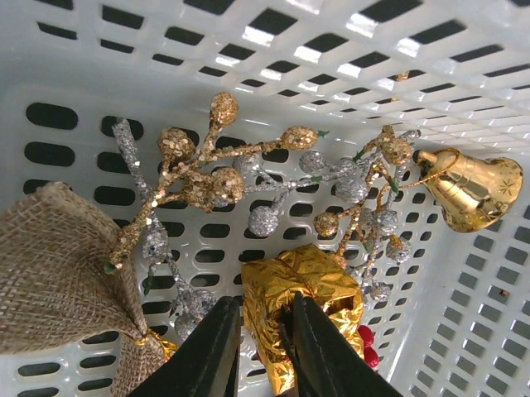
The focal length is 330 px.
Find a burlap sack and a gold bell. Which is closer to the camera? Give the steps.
Burlap sack: pixel (60, 299), depth: about 7.6 cm
Gold bell: pixel (475, 190), depth: about 12.7 cm
Depths: 7.6 < 12.7
Closer to the camera: burlap sack
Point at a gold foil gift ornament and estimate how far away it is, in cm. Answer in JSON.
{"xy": [304, 269], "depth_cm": 11.0}
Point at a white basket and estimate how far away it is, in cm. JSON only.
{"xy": [451, 337], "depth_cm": 16.9}
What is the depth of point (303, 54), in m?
0.06
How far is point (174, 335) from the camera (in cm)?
11.4
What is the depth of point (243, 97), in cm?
8.8
